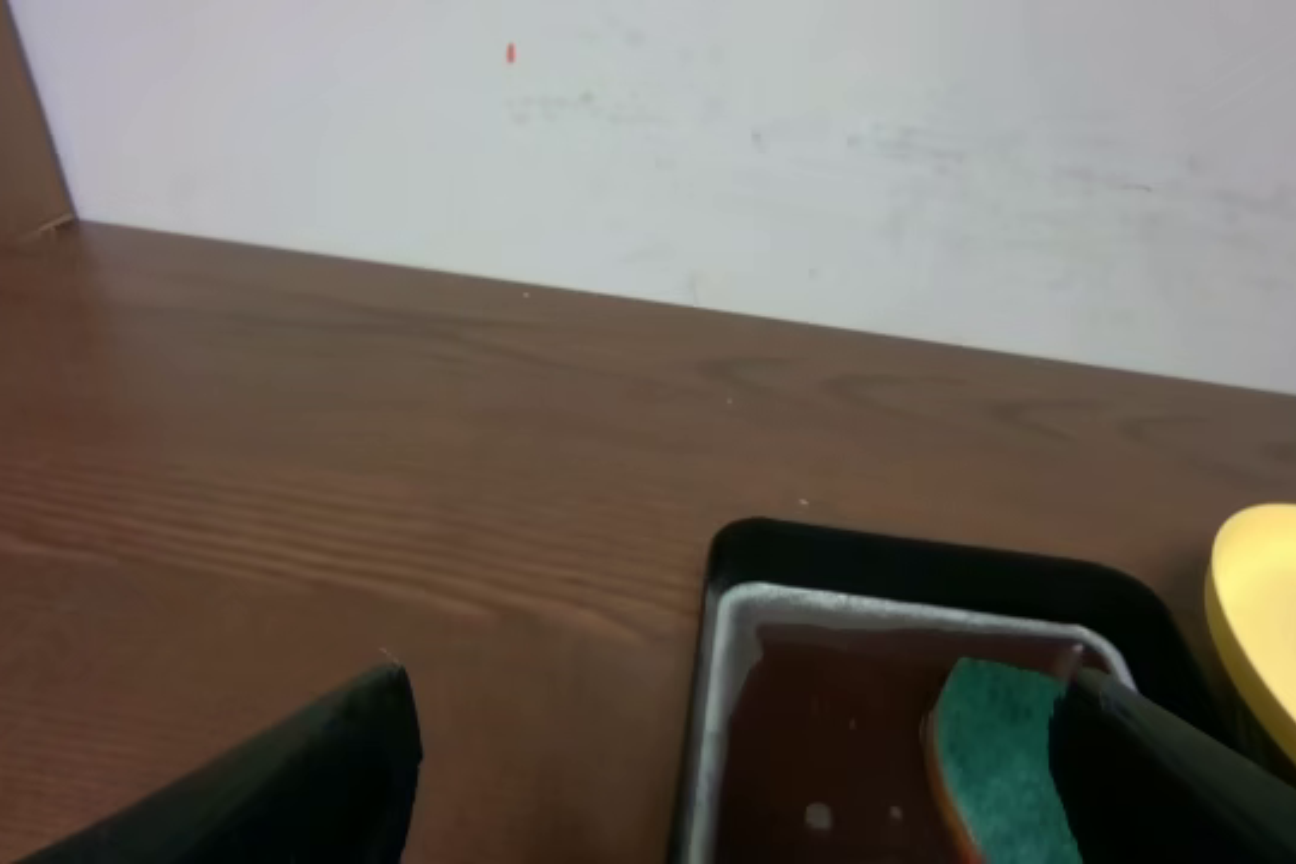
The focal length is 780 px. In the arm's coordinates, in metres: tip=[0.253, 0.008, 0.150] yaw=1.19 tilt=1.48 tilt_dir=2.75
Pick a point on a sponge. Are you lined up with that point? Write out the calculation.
Sponge: at (999, 757)
Where the gripper would land if lowered straight down: below the image
Error right in the image: about 0.111 m
Error up in the image: about 0.108 m
Image right, in the arm's axes = (cos(yaw), sin(yaw)) = (cos(1.19), sin(1.19)) = (0.372, 0.928)
Image up, in the arm's axes = (-sin(yaw), cos(yaw)) = (-0.928, 0.372)
Move = error right * image right + error up * image up = 0.111 * (0.372, 0.928) + 0.108 * (-0.928, 0.372) = (-0.059, 0.143) m
Goal = tip + move = (0.253, 0.008) + (-0.059, 0.143) = (0.194, 0.151) m
Distance to move = sqrt((-0.059)^2 + 0.143^2) = 0.155 m
Lined up (within 0.02 m)? 0.155 >= 0.02, so no
